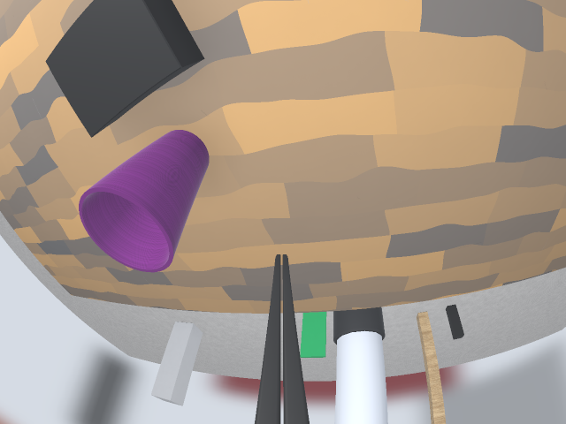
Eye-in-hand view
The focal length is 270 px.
Input: In this image, is the point at <353, 291> over 0.14 m away from the camera? Reply YES or NO.
Output: YES
Input: Out of the cup at <156, 192> and the point at <387, 290>, which one is the farther away?
Output: the point at <387, 290>
Input: How far is the box at <120, 57> located from the point at <57, 213>?
Output: 0.323 m
Input: What's the z-distance of the point at <264, 244> from the camera?
Output: 0.298 m
Input: distance from camera to the box at <120, 57>?
Output: 0.137 m
Input: i need the depth for the point at <239, 251>
Output: 0.311 m
